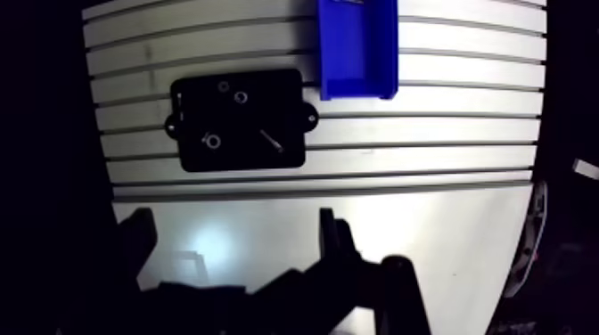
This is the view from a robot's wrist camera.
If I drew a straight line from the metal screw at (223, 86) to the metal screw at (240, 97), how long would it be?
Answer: Approximately 3.1 centimeters.
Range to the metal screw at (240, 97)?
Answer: Approximately 50.0 centimeters.
